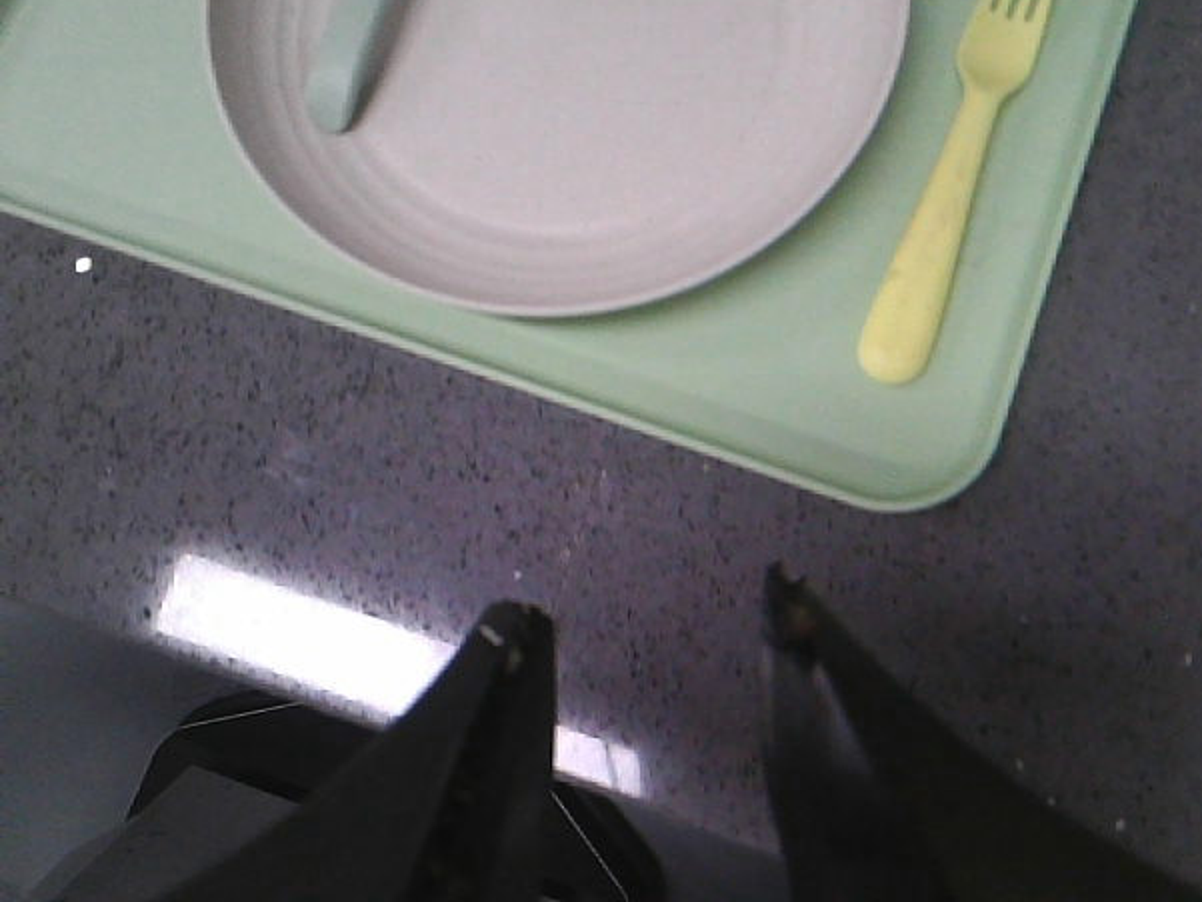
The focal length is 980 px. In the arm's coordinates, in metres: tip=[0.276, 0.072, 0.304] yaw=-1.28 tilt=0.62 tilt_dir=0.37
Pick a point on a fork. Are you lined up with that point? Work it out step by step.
Fork: pixel (1003, 37)
Where the gripper would land if it went straight down: (689, 662)
Gap right in the picture ≈ 0.111 m
Gap up in the picture ≈ 0.203 m
Picture right, in the arm's axes = (cos(yaw), sin(yaw)) = (cos(-1.28), sin(-1.28)) = (0.287, -0.958)
Picture up, in the arm's axes = (-sin(yaw), cos(yaw)) = (0.958, 0.287)
Move = gap right · picture right + gap up · picture up = 0.111 · (0.287, -0.958) + 0.203 · (0.958, 0.287) = (0.226, -0.048) m
Target = tip + move = (0.276, 0.072) + (0.226, -0.048) = (0.502, 0.024) m
Distance to move = √(0.226² + (-0.048)²) = 0.231 m
Lined up (within 0.02 m)? 0.231 ≥ 0.02, so no
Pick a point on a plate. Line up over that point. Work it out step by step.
Plate: pixel (597, 123)
Where the gripper would land if it went straight down: (689, 662)
Gap right in the picture ≈ -0.026 m
Gap up in the picture ≈ 0.178 m
Picture right, in the arm's axes = (cos(yaw), sin(yaw)) = (cos(-1.28), sin(-1.28)) = (0.287, -0.958)
Picture up, in the arm's axes = (-sin(yaw), cos(yaw)) = (0.958, 0.287)
Move = gap right · picture right + gap up · picture up = -0.026 · (0.287, -0.958) + 0.178 · (0.958, 0.287) = (0.163, 0.076) m
Target = tip + move = (0.276, 0.072) + (0.163, 0.076) = (0.439, 0.148) m
Distance to move = √(0.163² + 0.076²) = 0.180 m
Lined up already (within 0.02 m)? 0.180 ≥ 0.02, so no
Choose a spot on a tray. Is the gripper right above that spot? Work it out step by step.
Tray: pixel (735, 371)
Where the gripper would land if it went straight down: (689, 662)
Gap right in the picture ≈ 0.018 m
Gap up in the picture ≈ 0.091 m
Picture right, in the arm's axes = (cos(yaw), sin(yaw)) = (cos(-1.28), sin(-1.28)) = (0.287, -0.958)
Picture up, in the arm's axes = (-sin(yaw), cos(yaw)) = (0.958, 0.287)
Move = gap right · picture right + gap up · picture up = 0.018 · (0.287, -0.958) + 0.091 · (0.958, 0.287) = (0.092, 0.009) m
Target = tip + move = (0.276, 0.072) + (0.092, 0.009) = (0.368, 0.081) m
Distance to move = √(0.092² + 0.009²) = 0.092 m
Lined up (within 0.02 m)? 0.092 ≥ 0.02, so no
